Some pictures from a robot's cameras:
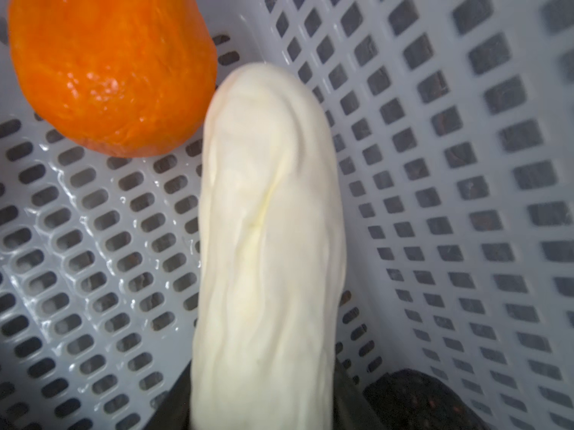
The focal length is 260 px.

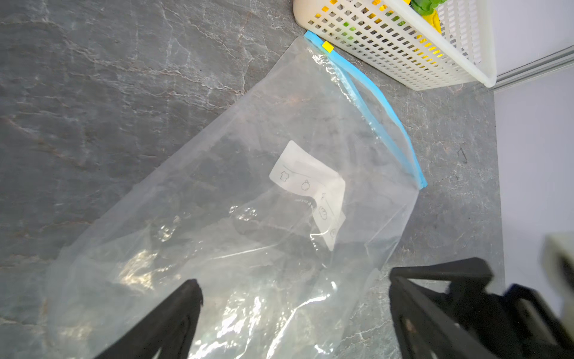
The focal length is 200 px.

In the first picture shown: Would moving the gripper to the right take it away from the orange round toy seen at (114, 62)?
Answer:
yes
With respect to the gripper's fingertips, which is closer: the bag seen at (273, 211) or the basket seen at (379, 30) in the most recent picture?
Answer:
bag
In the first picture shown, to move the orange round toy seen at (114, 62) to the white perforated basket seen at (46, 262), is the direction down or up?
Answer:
down
